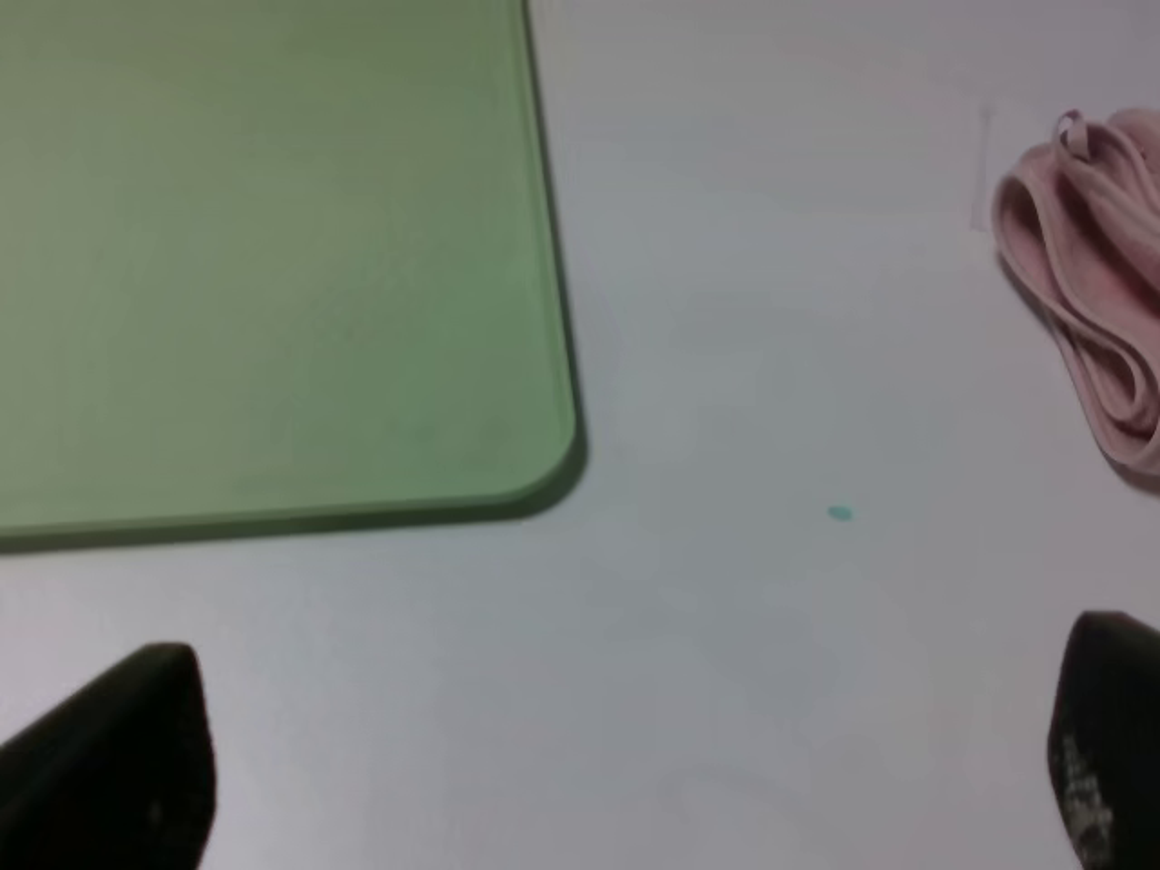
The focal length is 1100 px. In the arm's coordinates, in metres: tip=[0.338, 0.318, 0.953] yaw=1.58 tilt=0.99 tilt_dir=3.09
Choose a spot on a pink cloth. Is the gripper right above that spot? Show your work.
Pink cloth: pixel (1077, 203)
Spot straight below the gripper: below the image
Error right in the image ~ 0.217 m
Error up in the image ~ 0.287 m
Image right, in the arm's axes = (cos(yaw), sin(yaw)) = (cos(1.58), sin(1.58)) = (-0.009, 1.000)
Image up, in the arm's axes = (-sin(yaw), cos(yaw)) = (-1.000, -0.009)
Move = error right * image right + error up * image up = 0.217 * (-0.009, 1.000) + 0.287 * (-1.000, -0.009) = (-0.289, 0.214) m
Goal = tip + move = (0.338, 0.318) + (-0.289, 0.214) = (0.049, 0.532) m
Length of the move = sqrt((-0.289)**2 + 0.214**2) = 0.360 m
Lined up (within 0.02 m)? 0.360 >= 0.02, so no
